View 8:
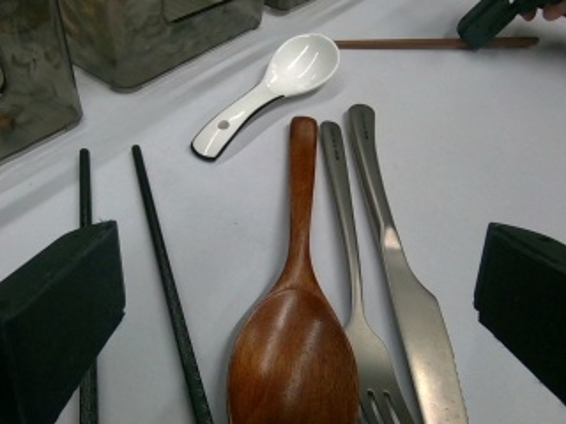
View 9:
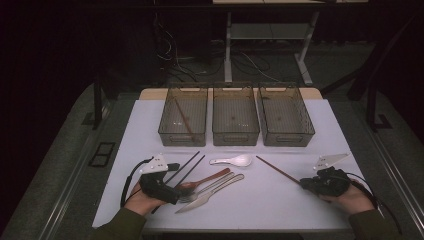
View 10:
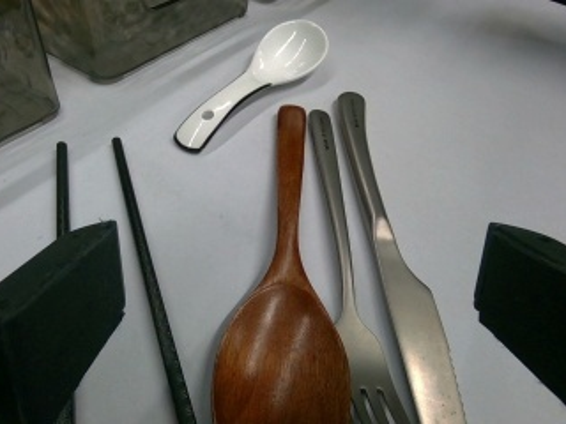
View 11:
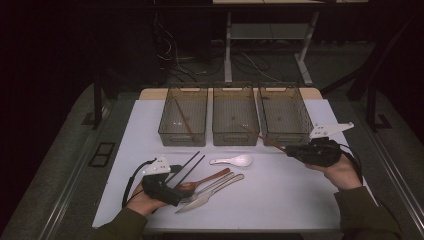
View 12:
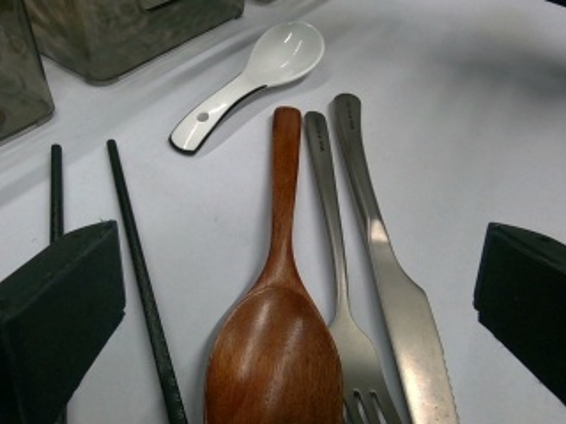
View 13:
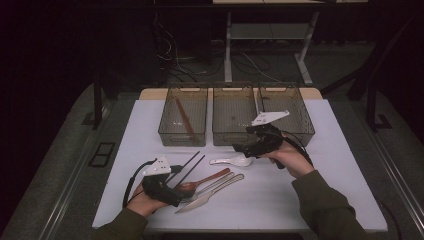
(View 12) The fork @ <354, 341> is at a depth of 14.0 cm.
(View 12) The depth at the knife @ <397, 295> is 15.5 cm.
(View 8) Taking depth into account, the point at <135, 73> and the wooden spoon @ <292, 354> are 18.1 cm apart.
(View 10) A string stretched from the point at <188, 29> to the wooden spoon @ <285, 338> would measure 21.4 cm.
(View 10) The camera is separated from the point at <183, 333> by 13.2 cm.
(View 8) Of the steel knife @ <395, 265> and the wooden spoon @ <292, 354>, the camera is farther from the steel knife.
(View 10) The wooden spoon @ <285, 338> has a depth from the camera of 12.1 cm.
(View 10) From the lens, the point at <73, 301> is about 6.8 cm away.
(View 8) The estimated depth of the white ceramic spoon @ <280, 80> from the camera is 24.3 cm.
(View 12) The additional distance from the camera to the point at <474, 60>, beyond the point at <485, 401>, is 18.9 cm.
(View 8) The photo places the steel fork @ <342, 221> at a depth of 18.4 cm.
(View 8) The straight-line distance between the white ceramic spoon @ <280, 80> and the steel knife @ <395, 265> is 13.8 cm.
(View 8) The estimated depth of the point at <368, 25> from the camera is 35.5 cm.
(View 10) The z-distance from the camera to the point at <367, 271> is 16.3 cm.
